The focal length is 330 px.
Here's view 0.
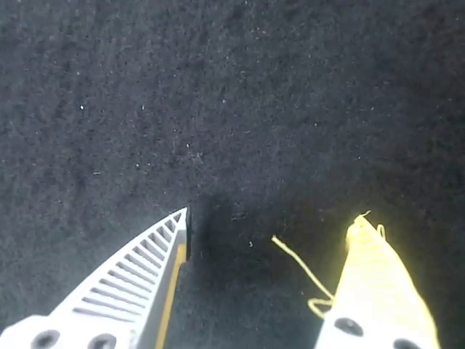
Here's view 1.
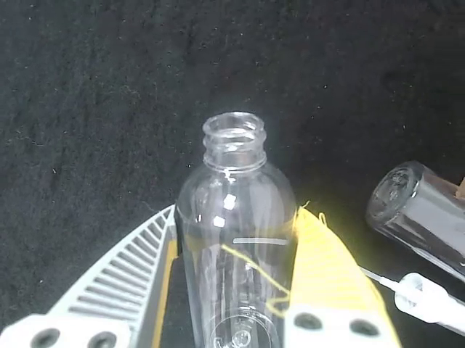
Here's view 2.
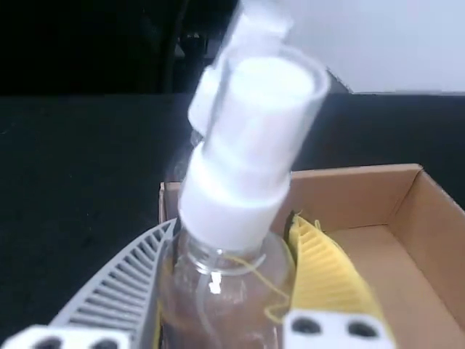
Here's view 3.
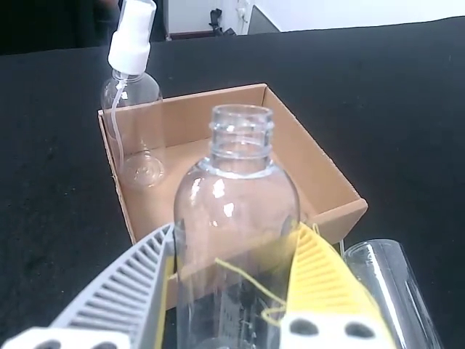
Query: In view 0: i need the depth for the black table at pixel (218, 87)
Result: ~13.5 cm
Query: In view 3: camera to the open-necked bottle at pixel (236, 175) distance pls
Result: ~10.3 cm
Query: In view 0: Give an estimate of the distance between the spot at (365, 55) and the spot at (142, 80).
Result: ~9.0 cm
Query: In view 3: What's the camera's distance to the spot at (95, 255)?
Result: ~24.3 cm
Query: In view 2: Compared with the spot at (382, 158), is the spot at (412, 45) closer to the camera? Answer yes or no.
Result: No
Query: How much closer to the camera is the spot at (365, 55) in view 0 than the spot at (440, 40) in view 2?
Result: 64.8 cm
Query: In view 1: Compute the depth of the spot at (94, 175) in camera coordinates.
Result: ~20.5 cm
